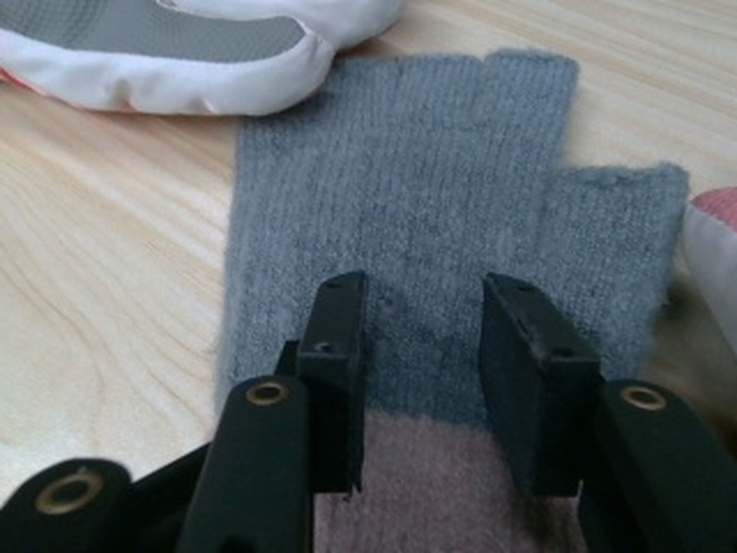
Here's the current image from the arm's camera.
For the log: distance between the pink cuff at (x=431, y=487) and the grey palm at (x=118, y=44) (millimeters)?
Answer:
126 millimeters
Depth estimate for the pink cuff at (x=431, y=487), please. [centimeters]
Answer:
8.9 centimeters
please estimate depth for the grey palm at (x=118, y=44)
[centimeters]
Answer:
12.5 centimeters
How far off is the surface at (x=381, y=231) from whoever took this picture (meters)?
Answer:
0.111 meters
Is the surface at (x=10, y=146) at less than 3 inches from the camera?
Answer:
nope
